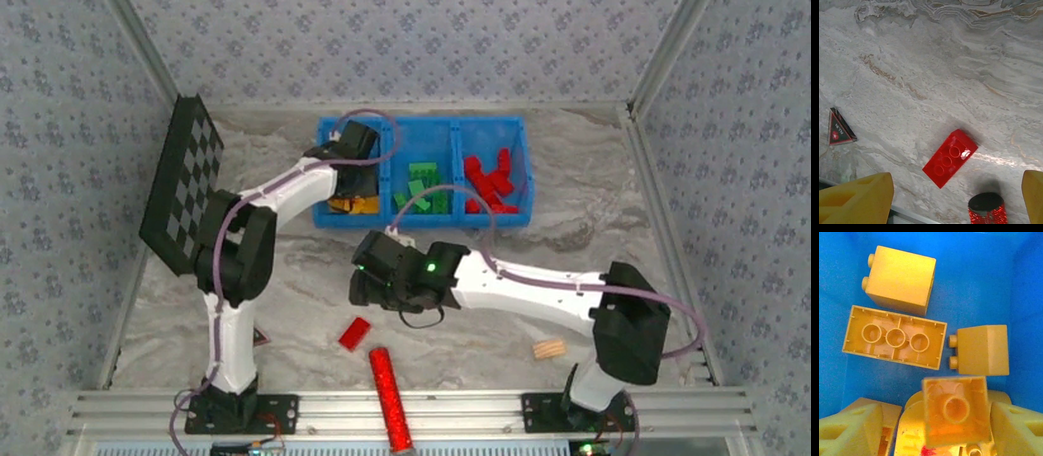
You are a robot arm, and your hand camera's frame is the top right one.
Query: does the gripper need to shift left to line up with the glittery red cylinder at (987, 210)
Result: no
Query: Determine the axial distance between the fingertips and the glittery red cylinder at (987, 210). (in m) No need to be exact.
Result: 0.05
